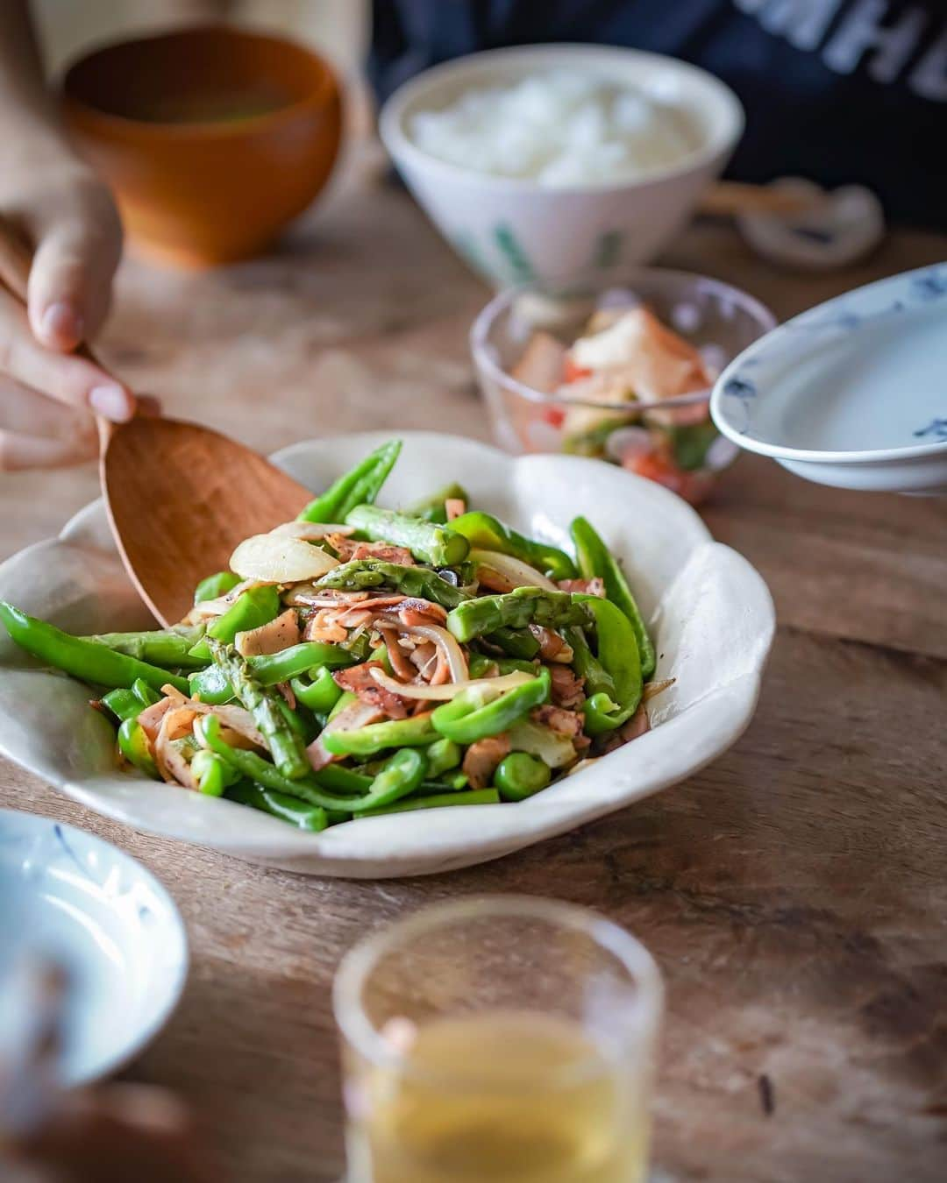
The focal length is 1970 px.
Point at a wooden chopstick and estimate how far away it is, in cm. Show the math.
Position in the image: (755, 200)
Endpoints: (701, 199), (822, 201)
Span in the image = sqrt((822 - 701)^2 + (201 - 199)^2) = 121 px
True span: about 4.7 cm
Distance = focal length * true span / span in the image = 1970 * 4.7 / 121 = 76.5 cm
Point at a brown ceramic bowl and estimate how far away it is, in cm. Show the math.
Position in the image: (205, 138)
Endpoints: (67, 118), (335, 154)
Span in the image = sqrt((335 - 67)^2 + (154 - 118)^2) = 270 px
True span: about 10.3 cm
Distance = focal length * true span / span in the image = 1970 * 10.3 / 270 = 75.2 cm
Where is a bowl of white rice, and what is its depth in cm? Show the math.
Position in the image: (561, 155)
Endpoints: (395, 162), (736, 145)
Span in the image = sqrt((736 - 395)^2 + (162 - 145)^2) = 341 px
True span: about 12.1 cm
Distance = focal length * true span / span in the image = 1970 * 12.1 / 341 = 69.9 cm
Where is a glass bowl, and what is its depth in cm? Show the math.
Position in the image: (617, 426)
Endpoints: (475, 364), (773, 327)
Span in the image = sqrt((773 - 475)^2 + (364 - 327)^2) = 300 px
True span: about 9.8 cm
Distance = focal length * true span / span in the image = 1970 * 9.8 / 300 = 64.4 cm
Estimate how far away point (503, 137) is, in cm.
69.6
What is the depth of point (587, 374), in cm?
63.7
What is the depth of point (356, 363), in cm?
71.7
